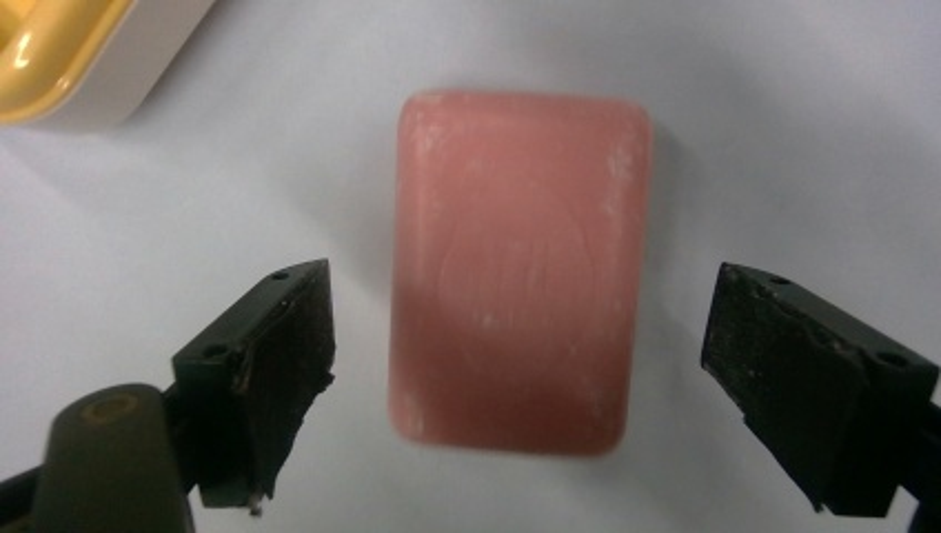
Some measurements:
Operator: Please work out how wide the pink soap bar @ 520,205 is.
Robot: about 5.2 cm
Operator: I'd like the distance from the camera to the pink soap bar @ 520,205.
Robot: about 9.9 cm
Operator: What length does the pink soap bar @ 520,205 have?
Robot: about 7.6 cm
